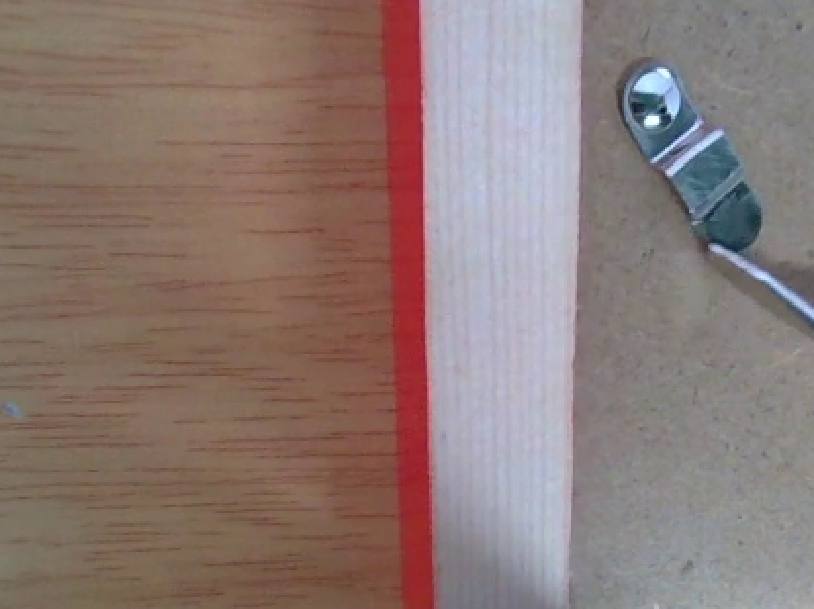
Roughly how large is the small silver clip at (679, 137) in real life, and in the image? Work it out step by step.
True size ≈ 2.5 cm
Edge pixels: (633, 68), (749, 242)
Apparent size = sqrt((749 - 633)^2 + (242 - 68)^2) = 209 px
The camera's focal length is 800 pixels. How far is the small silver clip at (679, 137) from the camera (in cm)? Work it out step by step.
Distance = focal length * true size / apparent size = 800 * 2.5 / 209 = 9.6 cm
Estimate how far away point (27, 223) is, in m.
0.082
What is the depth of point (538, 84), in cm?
7.4
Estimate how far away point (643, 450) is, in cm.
10.1
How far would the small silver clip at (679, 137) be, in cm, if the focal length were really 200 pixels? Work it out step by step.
Distance = focal length * true size / apparent size = 200 * 2.5 / 209 = 2.4 cm
